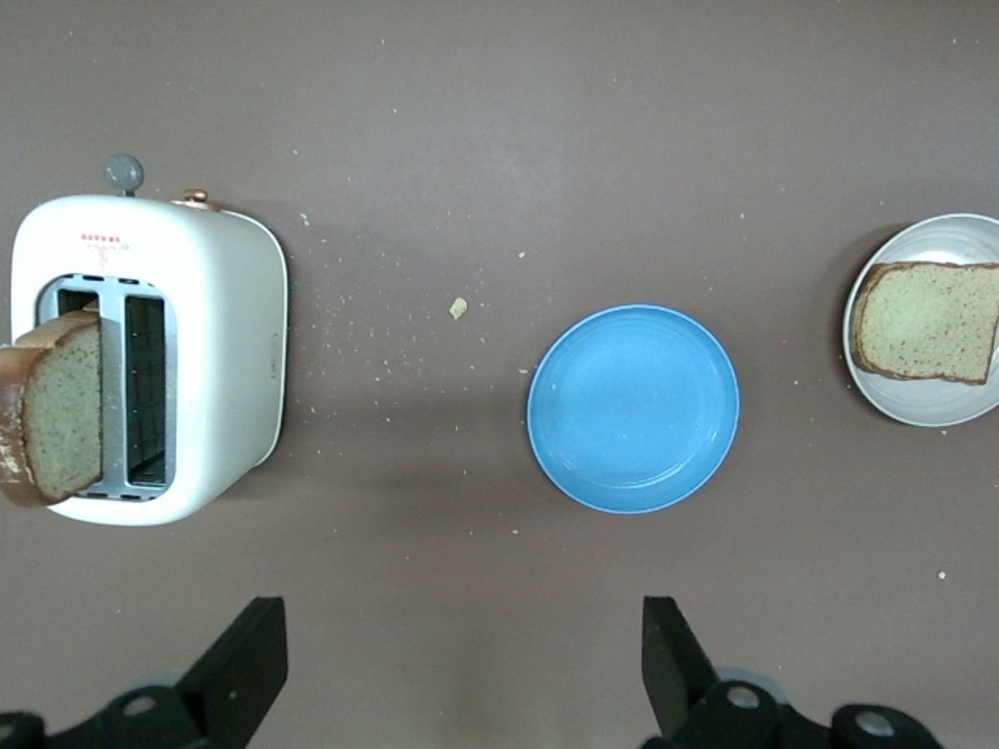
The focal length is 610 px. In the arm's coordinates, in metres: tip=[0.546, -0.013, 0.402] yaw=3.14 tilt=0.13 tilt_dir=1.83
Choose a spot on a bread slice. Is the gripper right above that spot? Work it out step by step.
Bread slice: pixel (50, 370)
Where the gripper would land: (478, 357)
Offset right in the picture ≈ -0.242 m
Offset up in the picture ≈ 0.036 m, ignoring height (the point only appears below the landing spot because of the viewpoint)
Picture right, in the arm's axes = (cos(yaw), sin(yaw)) = (cos(3.14), sin(3.14)) = (-1.000, 0.002)
Picture up, in the arm's axes = (-sin(yaw), cos(yaw)) = (-0.002, -1.000)
Move = offset right × picture right + offset up × picture up = -0.242 × (-1.000, 0.002) + 0.036 × (-0.002, -1.000) = (0.242, -0.036) m
Goal = tip + move = (0.546, -0.013) + (0.242, -0.036) = (0.788, -0.049) m
Length of the move = √(0.242² + (-0.036)²) = 0.245 m
Lined up (within 0.02 m)? 0.245 ≥ 0.02, so no
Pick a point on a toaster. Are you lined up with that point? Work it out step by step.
Toaster: pixel (184, 276)
Where the gripper would land: (478, 357)
Offset right in the picture ≈ -0.184 m
Offset up in the picture ≈ 0.085 m
Picture right, in the arm's axes = (cos(yaw), sin(yaw)) = (cos(3.14), sin(3.14)) = (-1.000, 0.002)
Picture up, in the arm's axes = (-sin(yaw), cos(yaw)) = (-0.002, -1.000)
Move = offset right × picture right + offset up × picture up = -0.184 × (-1.000, 0.002) + 0.085 × (-0.002, -1.000) = (0.184, -0.085) m
Goal = tip + move = (0.546, -0.013) + (0.184, -0.085) = (0.730, -0.098) m
Length of the move = √(0.184² + (-0.085)²) = 0.203 m
Lined up (within 0.02 m)? 0.203 ≥ 0.02, so no
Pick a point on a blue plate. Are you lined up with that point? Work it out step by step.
Blue plate: pixel (632, 401)
Where the gripper would land: (478, 357)
Offset right in the picture ≈ 0.145 m
Offset up in the picture ≈ -0.046 m
Picture right, in the arm's axes = (cos(yaw), sin(yaw)) = (cos(3.14), sin(3.14)) = (-1.000, 0.002)
Picture up, in the arm's axes = (-sin(yaw), cos(yaw)) = (-0.002, -1.000)
Move = offset right × picture right + offset up × picture up = 0.145 × (-1.000, 0.002) + (-0.046) × (-0.002, -1.000) = (-0.145, 0.046) m
Goal = tip + move = (0.546, -0.013) + (-0.145, 0.046) = (0.401, 0.033) m
Length of the move = √((-0.145)² + 0.046²) = 0.152 m
Lined up (within 0.02 m)? 0.152 ≥ 0.02, so no
